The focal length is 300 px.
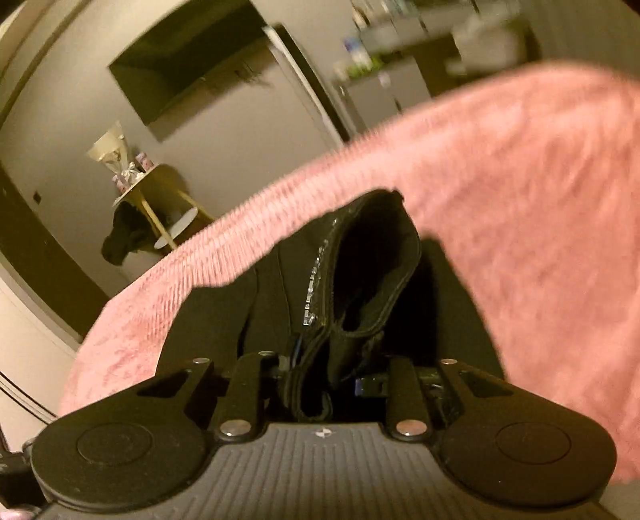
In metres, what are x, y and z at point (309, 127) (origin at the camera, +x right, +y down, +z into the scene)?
(-0.088, -0.910, 1.734)

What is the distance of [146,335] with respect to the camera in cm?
46.0

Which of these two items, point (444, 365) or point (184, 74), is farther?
point (184, 74)

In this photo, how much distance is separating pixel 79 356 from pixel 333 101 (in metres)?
1.645

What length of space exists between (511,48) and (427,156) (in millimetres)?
1258

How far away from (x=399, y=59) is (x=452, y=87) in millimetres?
333

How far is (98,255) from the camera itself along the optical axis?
2.008m

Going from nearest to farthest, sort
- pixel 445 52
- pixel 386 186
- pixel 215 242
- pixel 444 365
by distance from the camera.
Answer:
pixel 444 365, pixel 386 186, pixel 215 242, pixel 445 52

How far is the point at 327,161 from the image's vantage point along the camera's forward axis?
1.785ft

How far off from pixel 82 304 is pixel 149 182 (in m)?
1.422

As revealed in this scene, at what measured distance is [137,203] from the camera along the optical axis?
1625 mm

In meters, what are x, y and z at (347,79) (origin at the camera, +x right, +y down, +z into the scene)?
(0.123, -0.979, 1.297)

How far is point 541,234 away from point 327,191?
321mm

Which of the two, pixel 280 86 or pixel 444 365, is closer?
pixel 444 365

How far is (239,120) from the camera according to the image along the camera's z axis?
5.436 feet

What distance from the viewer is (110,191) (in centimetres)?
173.0

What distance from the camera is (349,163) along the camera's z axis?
1.626 feet

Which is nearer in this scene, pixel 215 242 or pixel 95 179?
pixel 215 242

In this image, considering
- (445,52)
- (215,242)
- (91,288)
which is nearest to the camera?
(215,242)

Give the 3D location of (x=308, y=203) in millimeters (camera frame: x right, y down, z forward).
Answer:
(-24, -106, 463)

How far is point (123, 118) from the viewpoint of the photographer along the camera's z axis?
1.466 meters

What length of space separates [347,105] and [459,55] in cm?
69.7

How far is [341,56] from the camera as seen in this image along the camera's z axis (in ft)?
4.585
